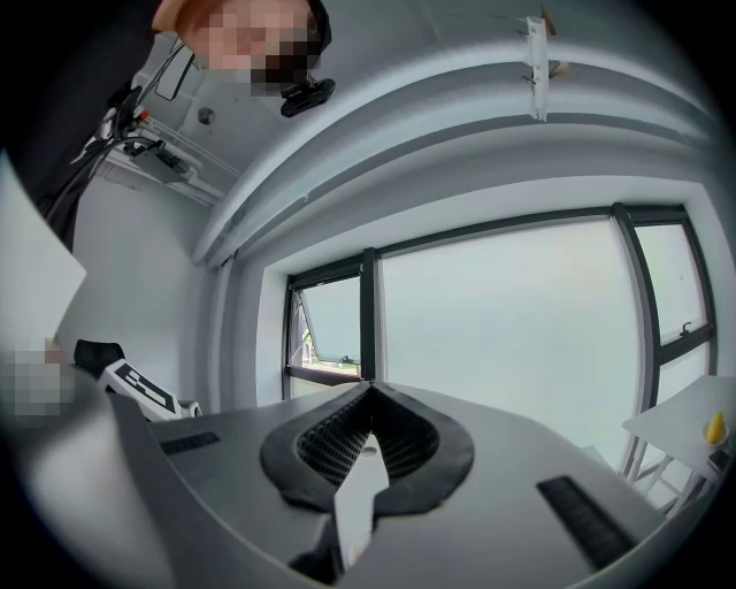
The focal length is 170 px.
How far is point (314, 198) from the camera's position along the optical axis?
0.962 m

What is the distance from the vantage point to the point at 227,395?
1413mm

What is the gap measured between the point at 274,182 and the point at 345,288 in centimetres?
86.2

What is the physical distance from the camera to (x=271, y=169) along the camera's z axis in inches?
26.85

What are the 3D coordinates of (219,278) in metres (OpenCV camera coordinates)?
(-1.664, -0.168, 1.557)

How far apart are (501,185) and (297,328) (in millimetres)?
1748

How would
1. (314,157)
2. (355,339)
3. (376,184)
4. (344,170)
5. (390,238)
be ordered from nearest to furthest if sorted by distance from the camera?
(314,157)
(344,170)
(376,184)
(390,238)
(355,339)

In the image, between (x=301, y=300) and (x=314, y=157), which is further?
(x=301, y=300)

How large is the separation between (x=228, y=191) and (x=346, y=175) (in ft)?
6.804

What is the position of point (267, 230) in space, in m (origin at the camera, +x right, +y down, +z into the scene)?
(-0.835, -0.517, 1.246)

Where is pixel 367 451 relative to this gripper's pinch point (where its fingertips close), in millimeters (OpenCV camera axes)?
(-3, 536, 412)

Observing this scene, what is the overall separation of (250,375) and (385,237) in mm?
1530

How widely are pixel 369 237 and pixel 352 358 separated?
98.6 cm

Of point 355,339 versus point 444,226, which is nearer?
point 444,226

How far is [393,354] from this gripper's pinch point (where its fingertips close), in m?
0.965

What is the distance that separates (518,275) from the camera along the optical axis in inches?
29.14

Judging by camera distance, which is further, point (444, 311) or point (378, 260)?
point (378, 260)

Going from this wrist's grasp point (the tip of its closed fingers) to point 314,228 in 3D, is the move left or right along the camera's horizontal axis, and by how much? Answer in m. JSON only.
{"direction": "left", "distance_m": 0.362}

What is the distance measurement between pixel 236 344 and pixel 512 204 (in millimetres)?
2383

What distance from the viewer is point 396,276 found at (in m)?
1.096

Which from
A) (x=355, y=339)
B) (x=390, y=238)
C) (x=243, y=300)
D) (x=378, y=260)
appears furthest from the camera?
(x=243, y=300)

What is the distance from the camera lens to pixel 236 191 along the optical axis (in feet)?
2.528

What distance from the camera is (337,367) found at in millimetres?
1464

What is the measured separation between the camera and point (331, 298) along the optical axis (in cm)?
142.4

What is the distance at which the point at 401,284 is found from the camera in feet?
3.497

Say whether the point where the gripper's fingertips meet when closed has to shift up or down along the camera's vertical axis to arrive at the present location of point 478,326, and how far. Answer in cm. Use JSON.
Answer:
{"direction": "down", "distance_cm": 11.2}

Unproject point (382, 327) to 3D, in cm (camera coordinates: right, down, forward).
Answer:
(7.6, 20.4, 105.2)
